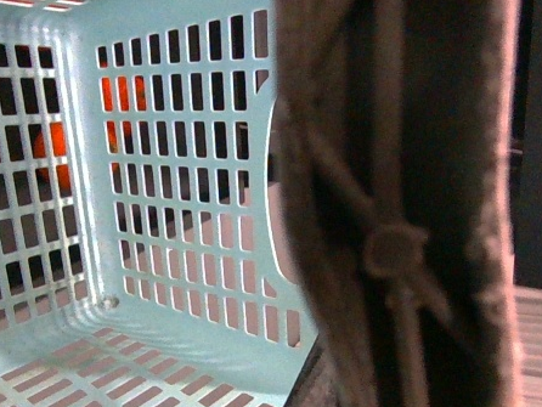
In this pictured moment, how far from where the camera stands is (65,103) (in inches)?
13.11

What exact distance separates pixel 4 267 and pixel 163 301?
10.2 centimetres

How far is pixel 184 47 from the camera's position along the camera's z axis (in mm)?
281

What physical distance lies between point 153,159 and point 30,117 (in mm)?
78

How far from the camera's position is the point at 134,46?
1.021 ft

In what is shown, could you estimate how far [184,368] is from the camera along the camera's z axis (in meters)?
0.299

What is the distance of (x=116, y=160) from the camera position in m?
0.336

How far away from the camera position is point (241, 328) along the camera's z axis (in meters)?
0.318

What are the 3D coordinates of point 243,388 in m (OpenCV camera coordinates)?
(-0.016, 0.108, 0.280)

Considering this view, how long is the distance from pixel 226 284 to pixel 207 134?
0.097 meters

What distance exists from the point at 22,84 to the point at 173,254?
140 millimetres

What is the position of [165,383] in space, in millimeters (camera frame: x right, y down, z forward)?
(-62, 107, 287)

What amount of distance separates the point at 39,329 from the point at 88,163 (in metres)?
0.118

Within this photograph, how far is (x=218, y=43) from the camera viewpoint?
285mm

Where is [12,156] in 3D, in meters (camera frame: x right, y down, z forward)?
(-0.160, -0.029, 0.313)

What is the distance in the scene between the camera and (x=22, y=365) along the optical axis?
0.309 metres

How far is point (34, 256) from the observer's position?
33.9cm

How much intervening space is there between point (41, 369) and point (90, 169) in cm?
13.4
